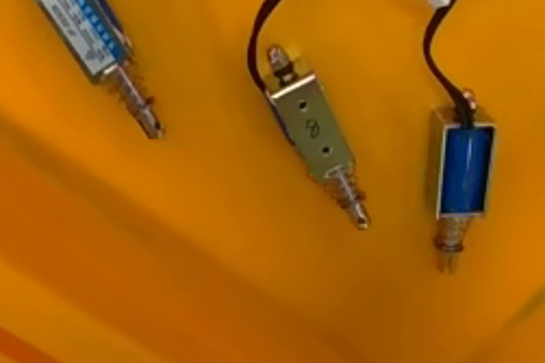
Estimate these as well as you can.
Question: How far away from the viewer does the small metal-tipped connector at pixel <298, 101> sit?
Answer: About 0.232 meters

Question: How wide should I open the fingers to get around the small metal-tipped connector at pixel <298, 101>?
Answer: About 0.013 meters

